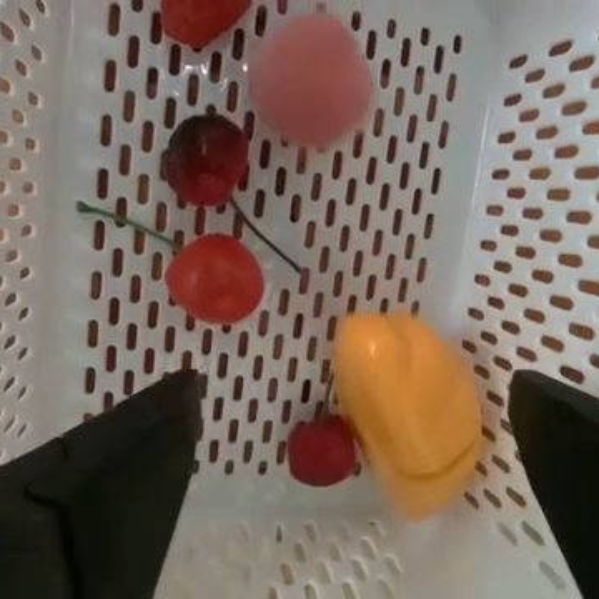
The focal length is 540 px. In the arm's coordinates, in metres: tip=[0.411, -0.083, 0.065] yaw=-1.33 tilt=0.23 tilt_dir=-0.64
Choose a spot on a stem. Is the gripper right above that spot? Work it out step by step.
Stem: pixel (272, 245)
Spot straight below the gripper: (313, 323)
Error right in the picture ≈ -0.013 m
Error up in the picture ≈ 0.026 m
Picture right, in the arm's axes = (cos(yaw), sin(yaw)) = (cos(-1.33), sin(-1.33)) = (0.238, -0.971)
Picture up, in the arm's axes = (-sin(yaw), cos(yaw)) = (0.971, 0.238)
Move = error right × picture right + error up × picture up = -0.013 × (0.238, -0.971) + 0.026 × (0.971, 0.238) = (0.022, 0.019) m
Goal = tip + move = (0.411, -0.083) + (0.022, 0.019) = (0.433, -0.064) m
Distance to move = √(0.022² + 0.019²) = 0.029 m
Lined up (within 0.02 m)? 0.029 ≥ 0.02, so no
